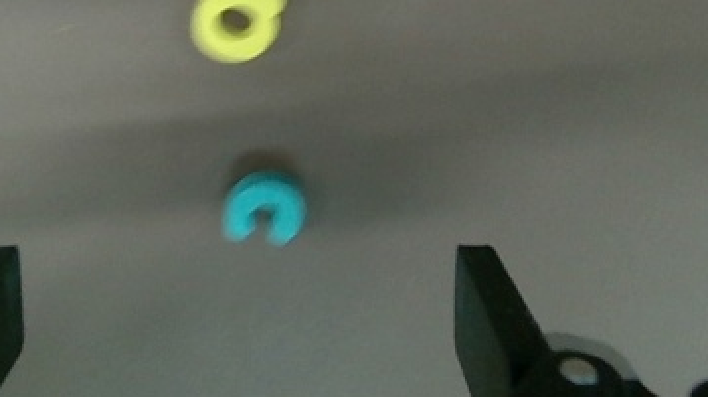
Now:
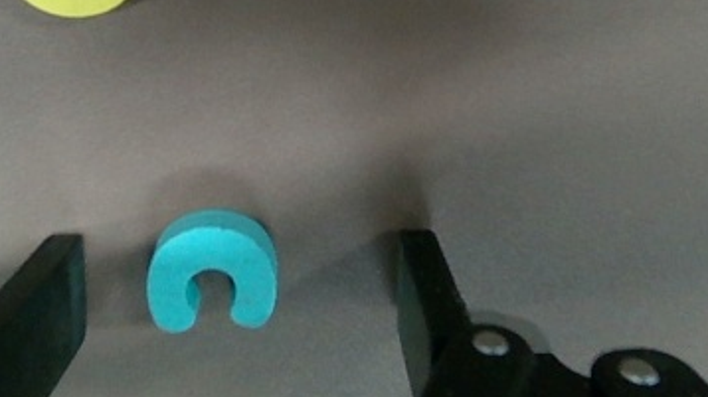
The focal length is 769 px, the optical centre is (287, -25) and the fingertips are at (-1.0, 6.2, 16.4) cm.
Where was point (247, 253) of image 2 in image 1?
[287, 203]
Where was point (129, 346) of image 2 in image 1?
[201, 246]
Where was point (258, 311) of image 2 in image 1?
[284, 236]
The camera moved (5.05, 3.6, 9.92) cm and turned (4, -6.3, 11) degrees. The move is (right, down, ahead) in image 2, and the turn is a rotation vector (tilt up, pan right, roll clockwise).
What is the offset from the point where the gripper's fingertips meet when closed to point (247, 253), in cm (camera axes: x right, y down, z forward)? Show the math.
In image 1: (287, 203)
Lens distortion: small
With the camera's turn undone = (287, 203) rotated by (-4, 6.3, -11) degrees = (423, 252)
Parallax in x = 423 − 247 = 176 px
Pixels from centre = 423 − 287 = 136 px
Depth = (focal length × move right − pixels from centre × move ahead) ÷ parallax = (769 × 5.05 − 136 × 9.92) ÷ 176 = (3883.45 − 1349.12) ÷ 176 = 2534.33 ÷ 176 = 14.4 cm
Right of the camera = (x − centre x) × depth ÷ focal length = (247 − 287) × 14.4 ÷ 769 = -0.7 cm
Down from the camera = (y − centre y) × depth ÷ focal length = (253 − (-25)) × 14.4 ÷ 769 = 5.2 cm
From the fingertips = (right, down, depth) − fingertips = (-0.7, 5.2, 14.4) − (-1.0, 6.2, 16.4) = (0.3, -1.0, -2.0) cm
Between the fingers? maybe
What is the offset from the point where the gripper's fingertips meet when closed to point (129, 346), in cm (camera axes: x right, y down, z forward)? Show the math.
In image 1: (201, 246)
Lens distortion: small
With the camera's turn undone = (201, 246) rotated by (-4, 6.3, -11) degrees = (344, 311)
Parallax in x = 344 − 129 = 215 px
Pixels from centre = 344 − 287 = 57 px
Depth = (focal length × move right − pixels from centre × move ahead) ÷ parallax = (769 × 5.05 − 57 × 9.92) ÷ 215 = (3883.45 − 565.44) ÷ 215 = 3318.01 ÷ 215 = 15.4 cm
Right of the camera = (x − centre x) × depth ÷ focal length = (129 − 287) × 15.4 ÷ 769 = -3.2 cm
Down from the camera = (y − centre y) × depth ÷ focal length = (346 − (-25)) × 15.4 ÷ 769 = 7.4 cm
From the fingertips = (right, down, depth) − fingertips = (-3.2, 7.4, 15.4) − (-1.0, 6.2, 16.4) = (-2.2, 1.2, -1.0) cm
Between the fingers? maybe
